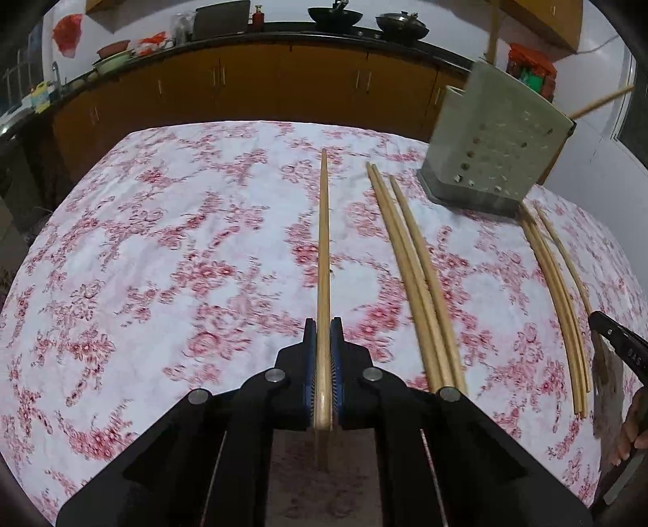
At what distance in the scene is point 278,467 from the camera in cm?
8.5

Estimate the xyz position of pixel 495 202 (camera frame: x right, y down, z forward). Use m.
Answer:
(0.186, -0.065, 0.219)

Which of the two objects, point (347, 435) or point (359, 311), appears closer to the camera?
point (347, 435)

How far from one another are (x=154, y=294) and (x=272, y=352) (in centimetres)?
8.4

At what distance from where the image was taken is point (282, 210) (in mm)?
187

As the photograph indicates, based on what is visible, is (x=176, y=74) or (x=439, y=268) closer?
(x=439, y=268)

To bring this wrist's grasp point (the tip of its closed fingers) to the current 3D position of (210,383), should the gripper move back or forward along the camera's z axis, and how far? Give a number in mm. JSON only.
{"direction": "back", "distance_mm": 25}

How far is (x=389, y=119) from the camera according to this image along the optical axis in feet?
3.896

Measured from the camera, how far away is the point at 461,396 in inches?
2.47

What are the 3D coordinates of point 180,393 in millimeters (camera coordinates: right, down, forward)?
(-72, 66, 99)

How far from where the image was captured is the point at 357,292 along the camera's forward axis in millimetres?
150

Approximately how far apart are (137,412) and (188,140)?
0.987ft

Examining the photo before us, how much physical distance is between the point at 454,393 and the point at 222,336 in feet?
0.368

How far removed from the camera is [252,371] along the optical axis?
0.372 ft

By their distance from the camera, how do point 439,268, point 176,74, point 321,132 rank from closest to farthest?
1. point 439,268
2. point 321,132
3. point 176,74

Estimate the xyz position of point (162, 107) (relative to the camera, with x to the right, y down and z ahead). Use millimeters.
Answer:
(-979, -949, 1064)

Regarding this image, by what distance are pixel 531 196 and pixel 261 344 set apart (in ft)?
1.399

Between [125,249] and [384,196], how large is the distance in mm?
219

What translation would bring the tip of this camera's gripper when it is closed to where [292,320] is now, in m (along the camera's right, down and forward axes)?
(-0.017, -0.003, 0.003)

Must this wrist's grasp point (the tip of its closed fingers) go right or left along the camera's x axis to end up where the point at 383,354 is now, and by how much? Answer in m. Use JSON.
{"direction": "right", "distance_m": 0.033}

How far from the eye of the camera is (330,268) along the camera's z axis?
158 millimetres

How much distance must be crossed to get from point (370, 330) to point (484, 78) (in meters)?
0.196

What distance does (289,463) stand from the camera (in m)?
0.087

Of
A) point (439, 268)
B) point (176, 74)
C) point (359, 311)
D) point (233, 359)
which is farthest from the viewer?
point (176, 74)

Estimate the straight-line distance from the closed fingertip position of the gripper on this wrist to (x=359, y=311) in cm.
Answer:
2.5

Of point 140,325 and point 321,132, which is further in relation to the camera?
point 321,132

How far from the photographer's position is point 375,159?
10.07 inches
